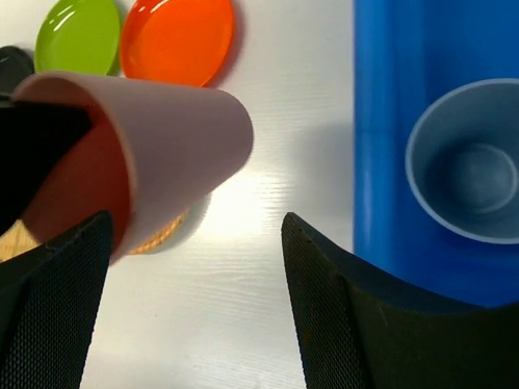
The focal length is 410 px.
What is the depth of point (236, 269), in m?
0.411
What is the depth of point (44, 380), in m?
0.091
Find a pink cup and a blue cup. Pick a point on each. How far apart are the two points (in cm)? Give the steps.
Pink cup: pixel (151, 155), depth ≈ 15.7 cm
Blue cup: pixel (476, 174), depth ≈ 31.7 cm
Difference in the image plane ≈ 23.1 cm
Depth difference = 31.7 - 15.7 = 16.0 cm
Total distance = √(difference in the image plane² + depth difference²) = √(23.1² + 16.0²) = 28.1 cm
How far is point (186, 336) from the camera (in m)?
0.429
